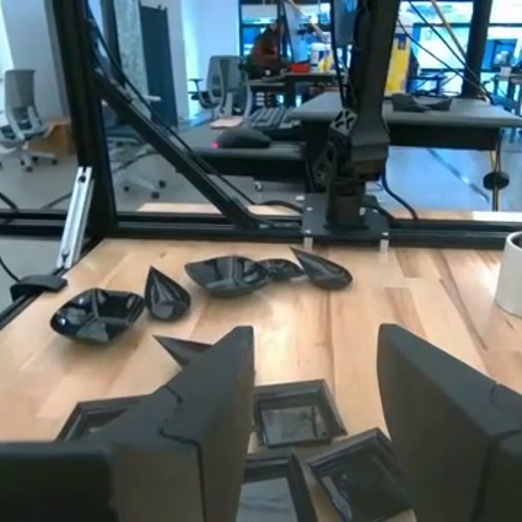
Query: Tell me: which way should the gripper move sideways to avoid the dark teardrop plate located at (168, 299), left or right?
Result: right
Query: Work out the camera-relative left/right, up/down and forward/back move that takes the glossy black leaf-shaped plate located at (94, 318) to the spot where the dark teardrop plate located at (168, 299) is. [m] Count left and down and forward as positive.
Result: [-0.062, -0.015, 0.048]
